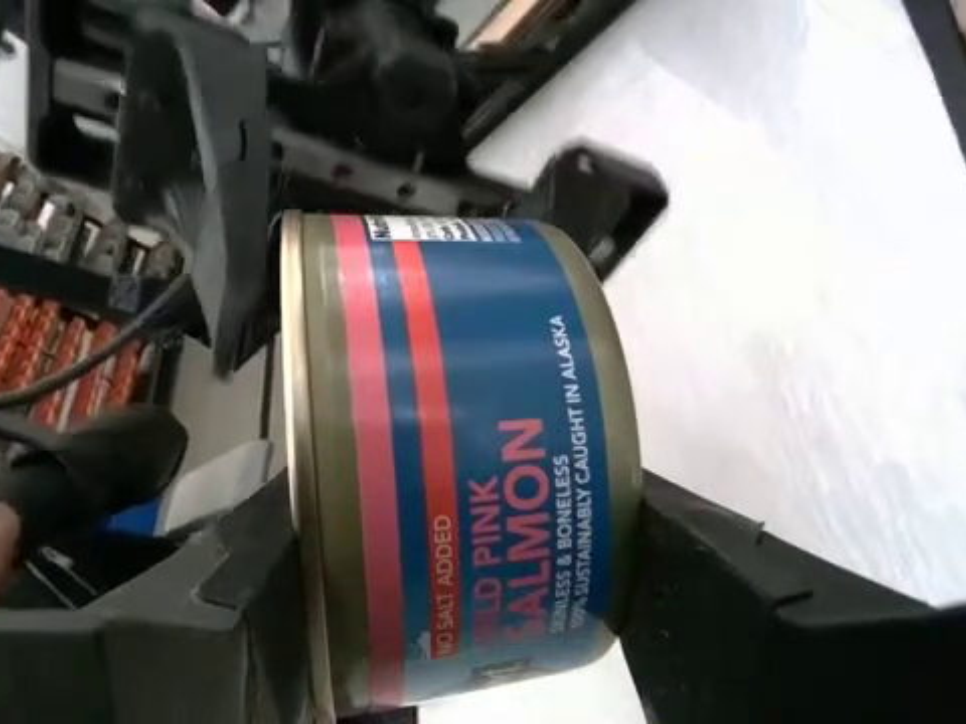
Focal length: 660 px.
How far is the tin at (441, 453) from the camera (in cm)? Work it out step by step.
Actual size: about 4.5 cm
Endpoints: (291, 468), (637, 435)
Apparent size = sqrt((637 - 291)^2 + (468 - 435)^2) = 348 px
Depth = focal length * actual size / apparent size = 660 * 4.5 / 348 = 8.5 cm
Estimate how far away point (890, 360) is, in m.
0.280
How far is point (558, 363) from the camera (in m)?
0.084
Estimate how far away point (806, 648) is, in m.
0.057
